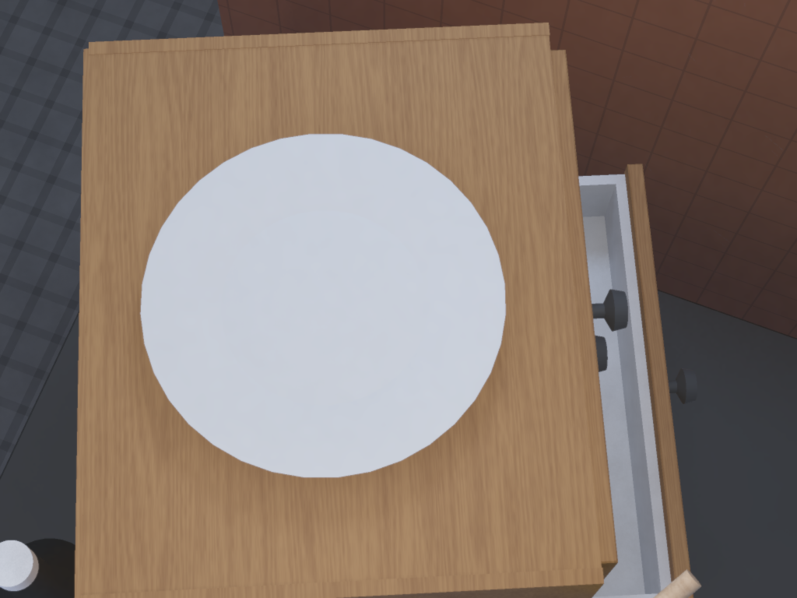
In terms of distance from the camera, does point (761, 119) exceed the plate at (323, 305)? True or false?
true

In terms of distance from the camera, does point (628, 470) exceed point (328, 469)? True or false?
true

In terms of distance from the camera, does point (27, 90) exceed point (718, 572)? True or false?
true

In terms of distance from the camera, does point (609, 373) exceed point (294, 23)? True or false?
false

